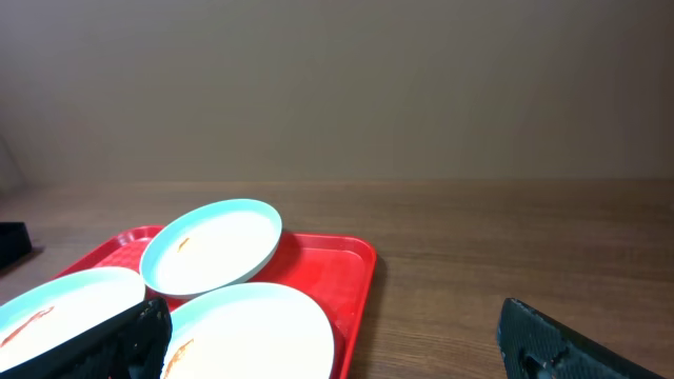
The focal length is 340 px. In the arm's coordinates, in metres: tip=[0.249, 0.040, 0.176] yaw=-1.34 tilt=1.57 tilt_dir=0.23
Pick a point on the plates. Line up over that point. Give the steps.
Plates: pixel (211, 247)
Spot straight below the gripper: below the picture
Offset right in the picture ~ -0.190 m
Offset up in the picture ~ 0.312 m
Picture right, in the arm's axes = (cos(yaw), sin(yaw)) = (cos(-1.34), sin(-1.34)) = (0.229, -0.973)
Picture up, in the arm's axes = (-sin(yaw), cos(yaw)) = (0.973, 0.229)
Move = offset right * picture right + offset up * picture up = -0.190 * (0.229, -0.973) + 0.312 * (0.973, 0.229) = (0.260, 0.256) m
New position = tip + move = (0.249, 0.040) + (0.260, 0.256) = (0.509, 0.296) m
Distance to move = sqrt(0.260**2 + 0.256**2) = 0.365 m
Lined up already (within 0.02 m)? 0.365 >= 0.02, so no
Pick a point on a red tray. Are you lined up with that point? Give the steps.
Red tray: pixel (350, 266)
Spot straight below the gripper: below the picture
Offset right in the picture ~ -0.003 m
Offset up in the picture ~ 0.253 m
Picture right, in the arm's axes = (cos(yaw), sin(yaw)) = (cos(-1.34), sin(-1.34)) = (0.229, -0.973)
Picture up, in the arm's axes = (-sin(yaw), cos(yaw)) = (0.973, 0.229)
Move = offset right * picture right + offset up * picture up = -0.003 * (0.229, -0.973) + 0.253 * (0.973, 0.229) = (0.245, 0.061) m
New position = tip + move = (0.249, 0.040) + (0.245, 0.061) = (0.494, 0.101) m
Distance to move = sqrt(0.245**2 + 0.061**2) = 0.252 m
Lined up (within 0.02 m)? 0.252 >= 0.02, so no
